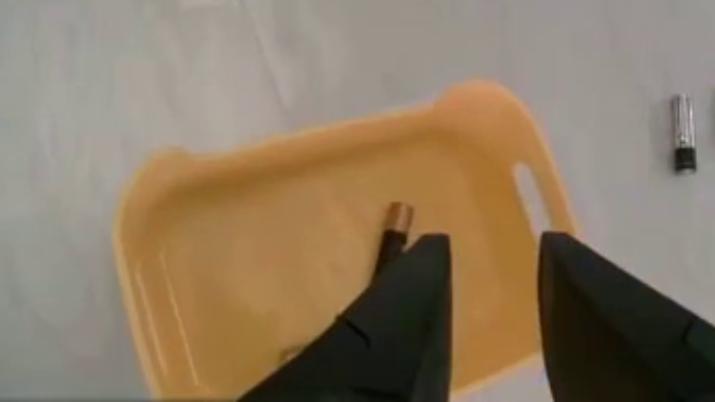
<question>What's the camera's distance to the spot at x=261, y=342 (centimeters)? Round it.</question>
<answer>That's 27 cm.</answer>
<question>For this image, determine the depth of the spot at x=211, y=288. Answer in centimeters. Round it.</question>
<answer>That's 27 cm.</answer>
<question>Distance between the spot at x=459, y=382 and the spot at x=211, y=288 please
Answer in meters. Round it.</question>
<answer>Around 0.10 m.</answer>
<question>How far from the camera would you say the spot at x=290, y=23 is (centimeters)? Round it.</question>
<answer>The spot at x=290, y=23 sits about 30 cm away.</answer>
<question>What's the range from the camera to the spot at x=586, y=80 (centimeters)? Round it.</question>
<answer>Maybe 34 cm.</answer>
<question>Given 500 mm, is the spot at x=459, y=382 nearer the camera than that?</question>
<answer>Yes.</answer>
